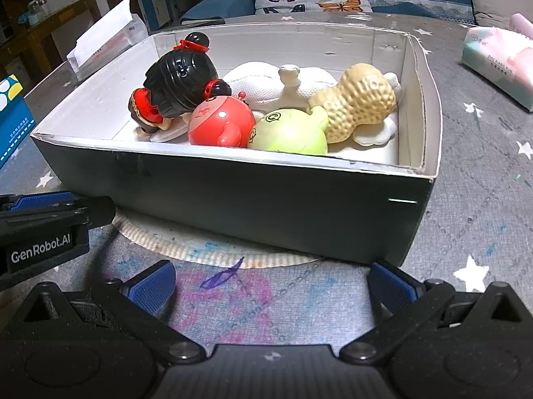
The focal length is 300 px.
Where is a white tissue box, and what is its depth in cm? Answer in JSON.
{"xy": [103, 32], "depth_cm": 37.1}
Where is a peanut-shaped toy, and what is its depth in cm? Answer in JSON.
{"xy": [357, 100], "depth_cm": 18.9}
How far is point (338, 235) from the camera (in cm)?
14.6
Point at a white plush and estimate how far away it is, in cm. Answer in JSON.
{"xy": [268, 76], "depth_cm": 23.2}
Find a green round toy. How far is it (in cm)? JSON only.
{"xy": [292, 132], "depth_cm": 16.5}
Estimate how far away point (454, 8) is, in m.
1.313
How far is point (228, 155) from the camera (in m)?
0.128
